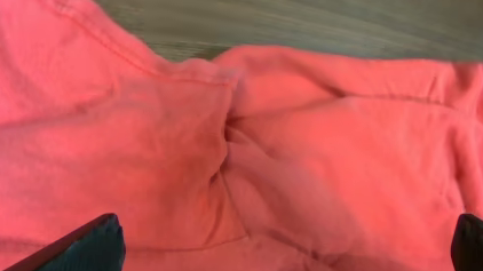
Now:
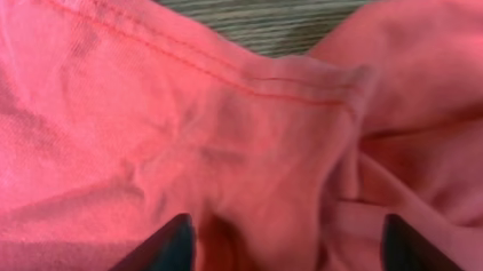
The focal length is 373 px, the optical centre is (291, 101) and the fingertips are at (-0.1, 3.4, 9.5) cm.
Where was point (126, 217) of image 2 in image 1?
[75, 136]
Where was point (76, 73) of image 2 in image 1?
[58, 53]
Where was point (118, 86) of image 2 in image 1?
[83, 66]
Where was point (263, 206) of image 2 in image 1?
[167, 138]
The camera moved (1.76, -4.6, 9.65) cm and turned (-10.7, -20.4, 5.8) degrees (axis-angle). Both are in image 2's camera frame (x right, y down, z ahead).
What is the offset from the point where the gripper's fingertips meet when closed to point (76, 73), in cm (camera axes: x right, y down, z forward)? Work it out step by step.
Same point in image 1: (58, 53)
Lens distortion: small
Without the rotation = (58, 53) rotated by (10.7, 20.4, -5.8) degrees = (204, 6)
Parallax in x = 204 − 76 = 128 px
Pixels from centre = 204 − 291 = -87 px
Depth = (focal length × move right − pixels from centre × move ahead) / parallax = (373 × 1.76 − (-87) × 9.65) / 128 = (656.48 − (-839.55)) / 128 = 1496.03 / 128 = 11.7 cm
Right of the camera = (x − centre x) × depth / focal length = (76 − 291) × 11.7 / 373 = -6.7 cm
Down from the camera = (y − centre y) × depth / focal length = (73 − 101) × 11.7 / 373 = -0.9 cm
From the fingertips = (right, down, depth) − fingertips = (-6.7, -0.9, 11.7) − (-0.1, 3.4, 9.5) = (-6.6, -4.3, 2.2) cm
Would closing now pinch that exact spot? no
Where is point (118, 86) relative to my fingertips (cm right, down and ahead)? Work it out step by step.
Same point in image 1: (83, 66)
Lens distortion: small
Without the rotation = (83, 66) rotated by (10.7, 20.4, -5.8) degrees = (225, 15)
Parallax in x = 225 − 118 = 107 px
Pixels from centre = 225 − 291 = -66 px
Depth = (focal length × move right − pixels from centre × move ahead) / parallax = (373 × 1.76 − (-66) × 9.65) / 107 = (656.48 − (-636.9)) / 107 = 1293.38 / 107 = 12.1 cm
Right of the camera = (x − centre x) × depth / focal length = (118 − 291) × 12.1 / 373 = -5.6 cm
Down from the camera = (y − centre y) × depth / focal length = (86 − 101) × 12.1 / 373 = -0.5 cm
From the fingertips = (right, down, depth) − fingertips = (-5.6, -0.5, 12.1) − (-0.1, 3.4, 9.5) = (-5.5, -3.9, 2.6) cm
Would closing now pinch that exact spot? no
